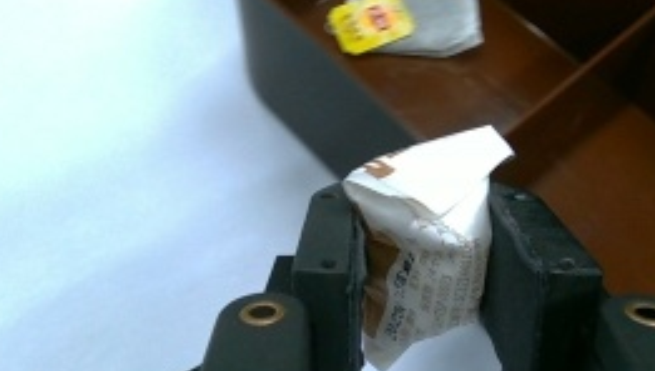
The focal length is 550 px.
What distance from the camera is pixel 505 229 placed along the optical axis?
0.08 m

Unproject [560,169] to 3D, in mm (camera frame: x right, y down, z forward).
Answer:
(94, -7, 213)

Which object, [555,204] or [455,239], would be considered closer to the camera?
[455,239]

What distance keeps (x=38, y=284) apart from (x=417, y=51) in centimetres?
16.9

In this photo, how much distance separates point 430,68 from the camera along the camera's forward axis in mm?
235

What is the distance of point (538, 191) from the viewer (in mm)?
207

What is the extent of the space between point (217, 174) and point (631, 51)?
0.547 ft

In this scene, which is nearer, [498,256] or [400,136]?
[498,256]

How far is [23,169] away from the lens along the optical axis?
209mm

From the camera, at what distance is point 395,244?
0.09m

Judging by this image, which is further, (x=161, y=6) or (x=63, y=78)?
(x=161, y=6)

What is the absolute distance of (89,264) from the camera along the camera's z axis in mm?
193

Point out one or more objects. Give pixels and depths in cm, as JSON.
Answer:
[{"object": "tea bag", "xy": [400, 18], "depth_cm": 23.7}, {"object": "small paper packet", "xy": [422, 241], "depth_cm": 8.4}]

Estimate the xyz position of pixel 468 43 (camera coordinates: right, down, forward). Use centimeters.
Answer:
(6.2, -6.2, 23.4)

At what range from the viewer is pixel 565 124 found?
206 mm

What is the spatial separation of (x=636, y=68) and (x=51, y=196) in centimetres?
23.4

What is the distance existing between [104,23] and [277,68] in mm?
96

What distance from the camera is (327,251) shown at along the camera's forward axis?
7.8 centimetres
